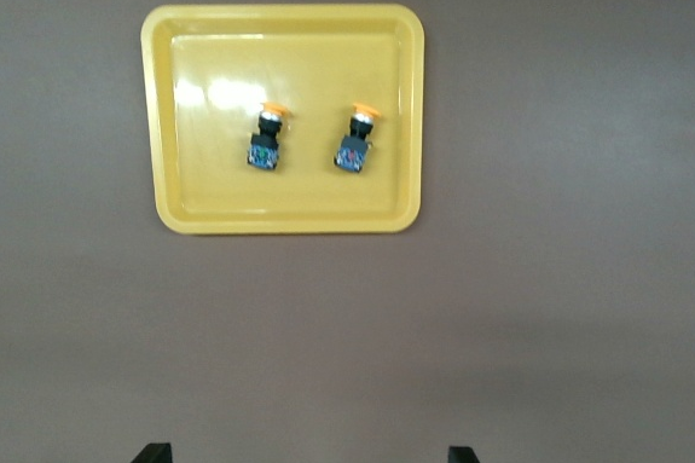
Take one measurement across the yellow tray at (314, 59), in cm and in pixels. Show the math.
Actual size ≈ 33.1 cm
Edge pixels: (149, 119), (421, 119)
Apparent size = 421 − 149 = 272 px
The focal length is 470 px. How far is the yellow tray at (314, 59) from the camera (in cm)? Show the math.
Depth = focal length × actual size / apparent size = 470 × 33.1 / 272 = 57.2 cm
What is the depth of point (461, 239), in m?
0.626
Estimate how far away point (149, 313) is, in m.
0.646
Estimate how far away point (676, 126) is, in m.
0.595
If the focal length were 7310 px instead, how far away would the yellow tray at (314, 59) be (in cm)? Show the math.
Depth = focal length × actual size / apparent size = 7310 × 33.1 / 272 = 889.6 cm
